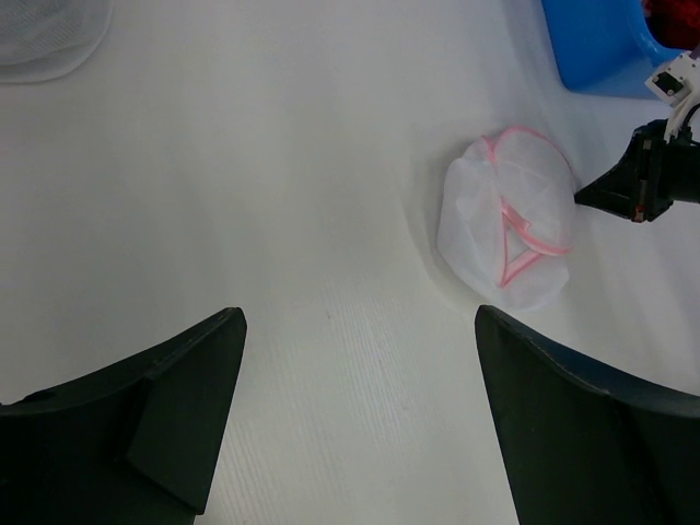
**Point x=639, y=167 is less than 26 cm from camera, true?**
no

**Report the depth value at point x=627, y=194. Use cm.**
The camera is 48.0 cm from point x=627, y=194.

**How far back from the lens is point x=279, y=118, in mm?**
Depth: 405 mm.

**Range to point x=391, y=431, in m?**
Roughly 0.396 m.

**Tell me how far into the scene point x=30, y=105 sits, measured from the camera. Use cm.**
It's 32.7 cm away.

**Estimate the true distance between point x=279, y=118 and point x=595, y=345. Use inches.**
Roughly 17.7 in in a straight line.

